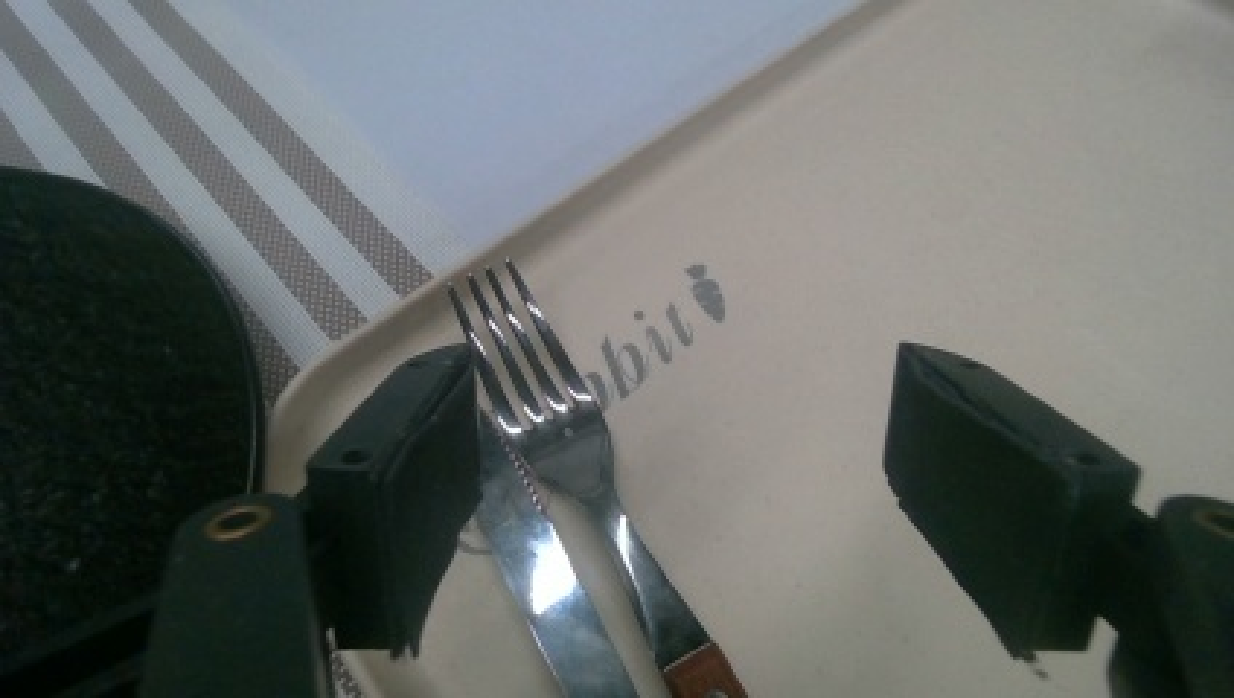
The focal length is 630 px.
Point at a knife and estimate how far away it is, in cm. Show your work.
Location: (528, 551)
Endpoints: (508, 581), (566, 553)
Size in pixels = √((566 - 508)² + (581 - 553)²) = 64 px
True size ≈ 1.5 cm
Distance from the camera = focal length · true size / size in pixels = 630 · 1.5 / 64 = 14.8 cm
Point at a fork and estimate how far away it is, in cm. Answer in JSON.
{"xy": [554, 428], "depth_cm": 16.5}
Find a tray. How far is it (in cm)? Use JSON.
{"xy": [953, 190], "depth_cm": 20.6}
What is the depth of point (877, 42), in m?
0.24
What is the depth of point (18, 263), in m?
0.17
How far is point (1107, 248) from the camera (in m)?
0.20
